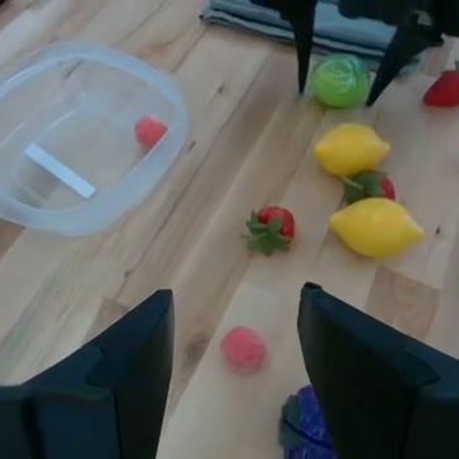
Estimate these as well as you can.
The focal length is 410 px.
Gust hitting the strawberry seen at (x=453, y=89) on its centre-facing side: would it move left or right in the photo?
[A] right [B] left
-> A
Would the strawberry seen at (x=453, y=89) be in the half of this photo touching the neighbouring image if the neighbour went on the right?
[A] yes [B] no
-> A
Rotate this image 180 degrees: would the pink ball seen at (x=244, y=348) then appear lower than the strawberry seen at (x=453, y=89)?
[A] no [B] yes
-> A
